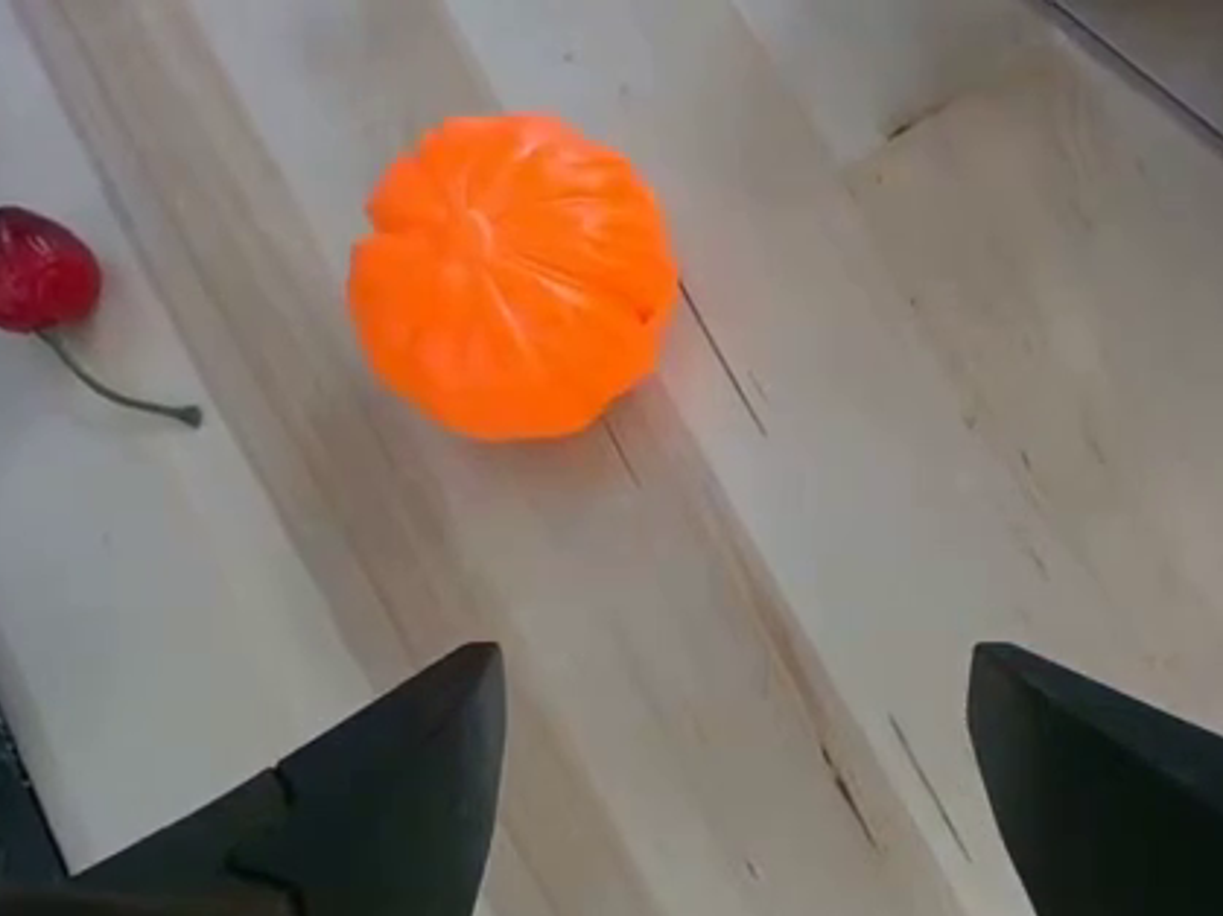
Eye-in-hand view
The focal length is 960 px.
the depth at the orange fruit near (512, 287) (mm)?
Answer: 137 millimetres.
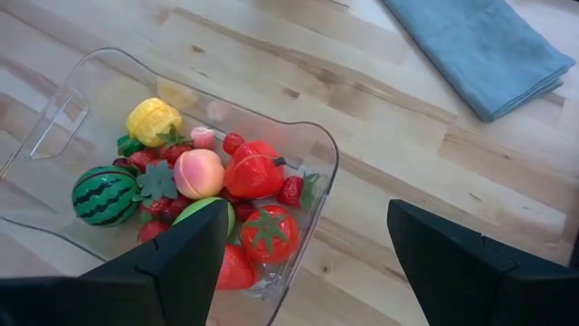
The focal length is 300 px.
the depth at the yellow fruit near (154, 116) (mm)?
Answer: 318 millimetres.
